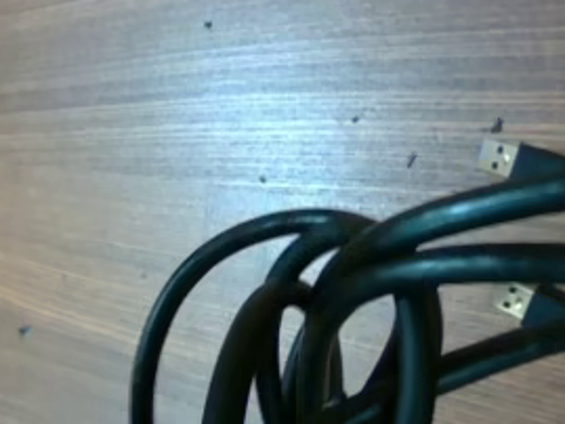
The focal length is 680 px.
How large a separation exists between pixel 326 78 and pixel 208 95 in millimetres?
68

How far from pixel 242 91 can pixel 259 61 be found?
1.7 cm

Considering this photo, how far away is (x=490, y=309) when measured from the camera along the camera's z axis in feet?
0.917

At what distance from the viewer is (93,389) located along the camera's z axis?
1.285 ft

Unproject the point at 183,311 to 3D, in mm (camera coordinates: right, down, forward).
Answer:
(-53, 53, 359)

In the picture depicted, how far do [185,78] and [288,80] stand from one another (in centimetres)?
6.5

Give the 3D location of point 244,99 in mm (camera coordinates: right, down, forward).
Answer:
(-20, -57, 346)

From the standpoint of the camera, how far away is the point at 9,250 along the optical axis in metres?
0.438

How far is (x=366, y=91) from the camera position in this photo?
0.312 meters

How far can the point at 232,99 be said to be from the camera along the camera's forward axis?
0.350m

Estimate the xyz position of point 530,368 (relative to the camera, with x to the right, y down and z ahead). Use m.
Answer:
(0.094, 0.060, 0.270)

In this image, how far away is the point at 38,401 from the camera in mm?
416

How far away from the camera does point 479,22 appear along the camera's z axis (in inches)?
11.35

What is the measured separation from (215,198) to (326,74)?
85 millimetres

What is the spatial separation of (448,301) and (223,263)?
0.115 m

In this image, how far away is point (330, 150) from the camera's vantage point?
1.048 ft

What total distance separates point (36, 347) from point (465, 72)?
0.989 ft

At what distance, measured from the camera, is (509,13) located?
0.282 metres
